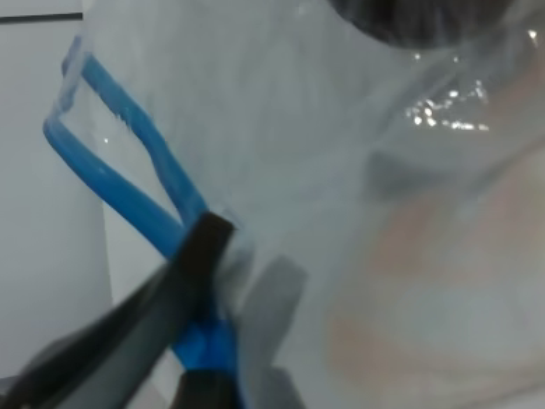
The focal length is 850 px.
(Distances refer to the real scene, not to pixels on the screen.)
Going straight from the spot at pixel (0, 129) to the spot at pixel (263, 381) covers 73.2 centimetres.
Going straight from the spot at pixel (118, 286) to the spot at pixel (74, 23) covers 25.6 centimetres.
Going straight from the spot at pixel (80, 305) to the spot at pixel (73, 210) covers 11.1 centimetres.
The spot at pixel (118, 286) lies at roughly 82.9 centimetres from the camera.
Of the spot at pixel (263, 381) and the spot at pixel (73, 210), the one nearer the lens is the spot at pixel (263, 381).
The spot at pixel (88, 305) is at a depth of 89.8 centimetres.
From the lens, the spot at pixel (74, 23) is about 78.0 centimetres away.
